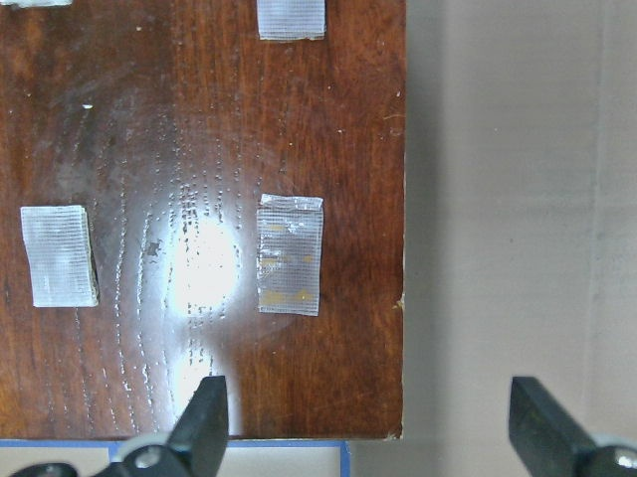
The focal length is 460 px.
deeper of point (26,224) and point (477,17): point (477,17)
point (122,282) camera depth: 9.3 inches
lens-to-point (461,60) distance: 16.5 inches
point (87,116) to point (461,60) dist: 12.8 inches
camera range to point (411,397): 18.2 inches
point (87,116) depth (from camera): 8.9 inches
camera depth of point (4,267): 9.3 inches
